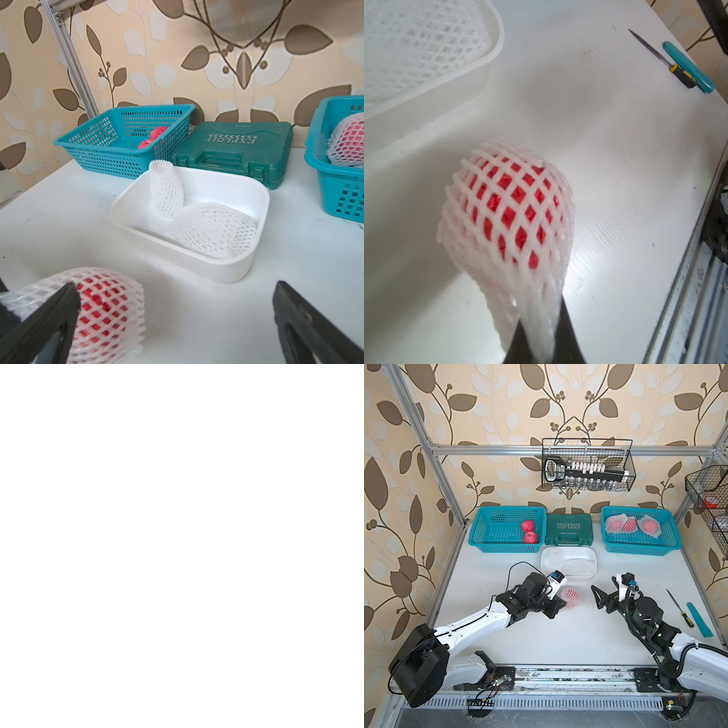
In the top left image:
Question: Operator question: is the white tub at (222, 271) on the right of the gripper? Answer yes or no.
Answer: Yes

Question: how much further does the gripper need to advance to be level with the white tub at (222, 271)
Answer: Approx. 4.8 inches

